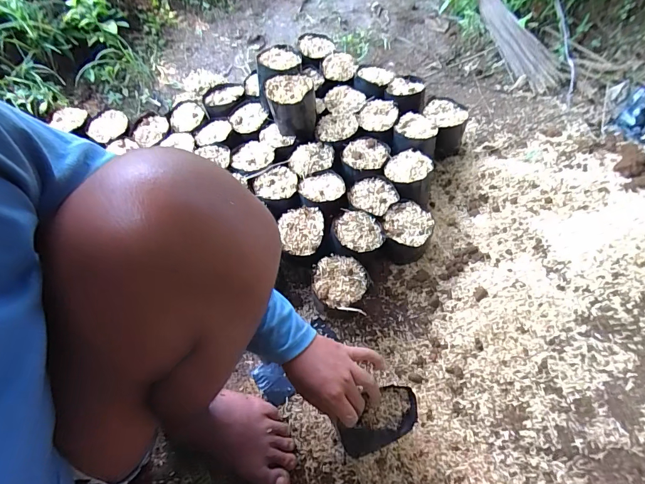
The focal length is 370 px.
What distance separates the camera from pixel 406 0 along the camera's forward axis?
1207mm

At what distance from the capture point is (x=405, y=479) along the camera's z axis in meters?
0.544

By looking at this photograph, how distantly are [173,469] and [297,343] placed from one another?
0.310 meters

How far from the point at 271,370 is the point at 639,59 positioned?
1317 millimetres

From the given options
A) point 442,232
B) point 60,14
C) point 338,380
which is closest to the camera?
point 338,380

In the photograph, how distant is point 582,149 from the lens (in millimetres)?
803

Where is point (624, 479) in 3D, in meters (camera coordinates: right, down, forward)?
(0.357, 0.281, 0.439)

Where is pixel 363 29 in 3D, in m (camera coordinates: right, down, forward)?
(0.123, -0.640, 1.120)

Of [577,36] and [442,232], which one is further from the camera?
[577,36]

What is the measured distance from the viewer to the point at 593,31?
3.607 feet

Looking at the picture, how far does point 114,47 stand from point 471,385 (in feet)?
3.819

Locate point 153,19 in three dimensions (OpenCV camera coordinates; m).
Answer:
(-0.491, -0.647, 1.078)

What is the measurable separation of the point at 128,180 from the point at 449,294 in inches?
23.60

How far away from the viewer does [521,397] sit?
0.544 m

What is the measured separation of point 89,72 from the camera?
958mm

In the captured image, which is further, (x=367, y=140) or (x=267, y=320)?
(x=367, y=140)

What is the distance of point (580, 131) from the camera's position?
0.883m

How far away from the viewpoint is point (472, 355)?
610 mm

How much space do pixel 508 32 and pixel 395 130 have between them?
2.082 feet

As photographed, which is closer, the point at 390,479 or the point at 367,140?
the point at 390,479

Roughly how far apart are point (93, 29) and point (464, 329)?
113.7cm

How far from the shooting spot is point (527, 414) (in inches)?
20.71

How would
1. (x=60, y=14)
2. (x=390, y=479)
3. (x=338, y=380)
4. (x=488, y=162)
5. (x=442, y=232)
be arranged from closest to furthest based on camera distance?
(x=338, y=380), (x=390, y=479), (x=442, y=232), (x=488, y=162), (x=60, y=14)
